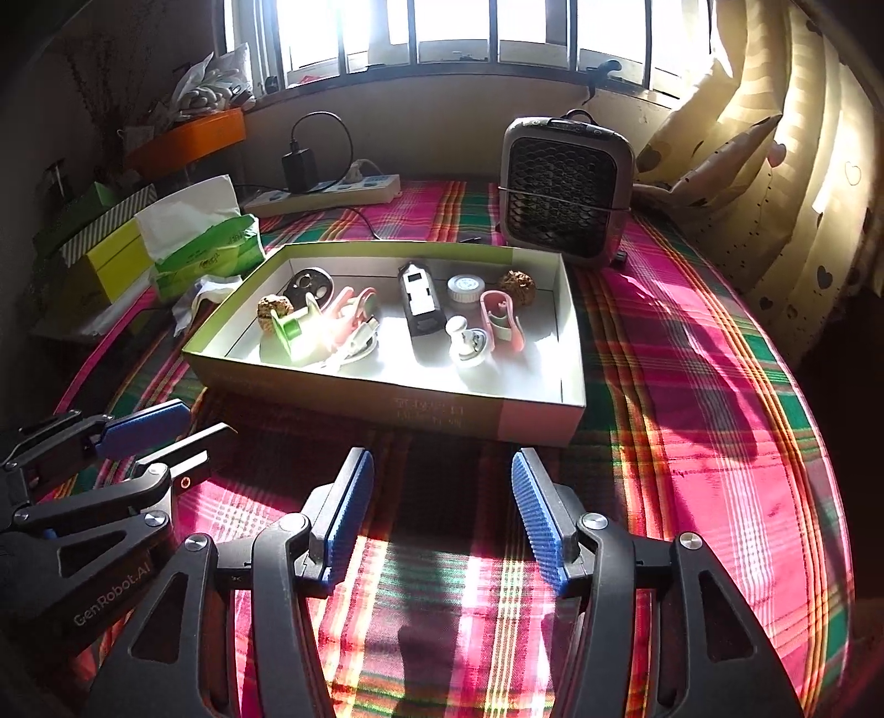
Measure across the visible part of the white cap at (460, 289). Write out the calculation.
True size ≈ 2.5 cm
Opposite edges: (447, 289), (484, 289)
Size in the image = 484 − 447 = 37 px
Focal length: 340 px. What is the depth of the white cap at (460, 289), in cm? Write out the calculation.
Depth = focal length × true size / size in the image = 340 × 2.5 / 37 = 23.0 cm
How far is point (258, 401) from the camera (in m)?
0.194
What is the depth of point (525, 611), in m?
0.112
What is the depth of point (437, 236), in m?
0.339
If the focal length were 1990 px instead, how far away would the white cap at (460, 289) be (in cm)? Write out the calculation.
Depth = focal length × true size / size in the image = 1990 × 2.5 / 37 = 134.5 cm
